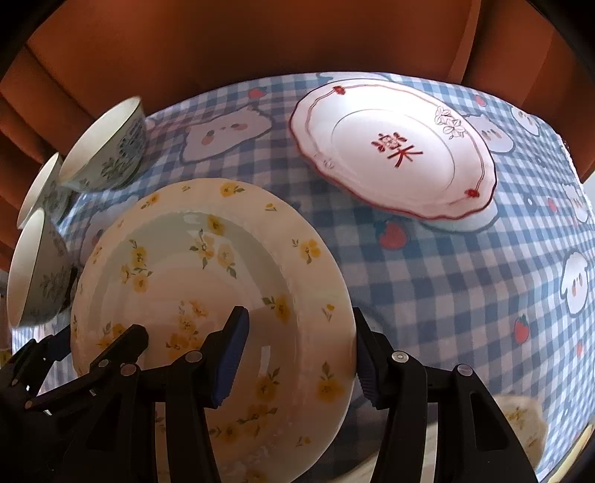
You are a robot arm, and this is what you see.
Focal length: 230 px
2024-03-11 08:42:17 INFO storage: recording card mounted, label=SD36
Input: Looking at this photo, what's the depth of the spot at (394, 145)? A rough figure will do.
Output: 0.17 meters
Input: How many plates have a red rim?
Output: One plate has a red rim.
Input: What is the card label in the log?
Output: SD36
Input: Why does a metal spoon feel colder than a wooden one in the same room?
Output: Metal conducts heat away from your hand faster than wood does.
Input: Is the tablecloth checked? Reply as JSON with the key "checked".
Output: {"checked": true}
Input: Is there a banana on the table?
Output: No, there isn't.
